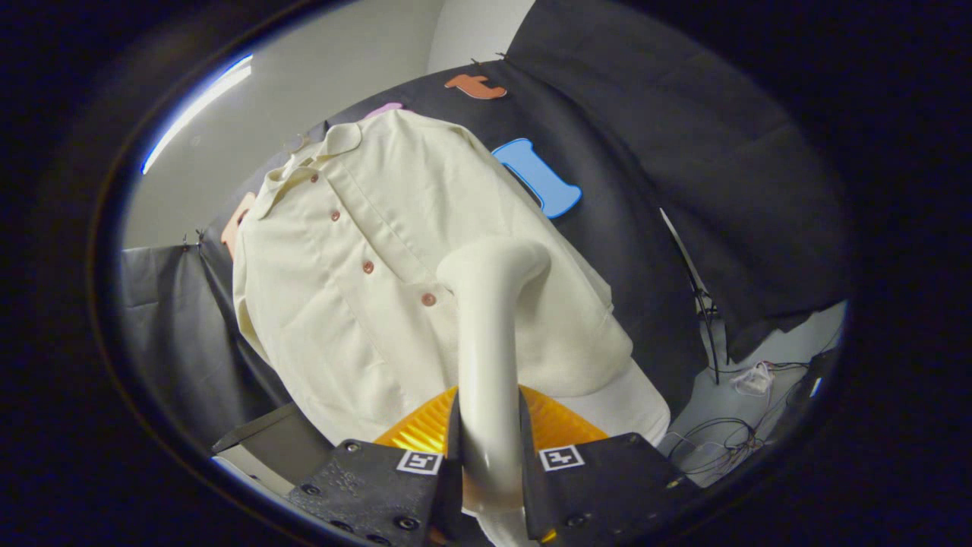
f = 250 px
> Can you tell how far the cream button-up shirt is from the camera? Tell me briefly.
Its depth is about 25.5 centimetres.
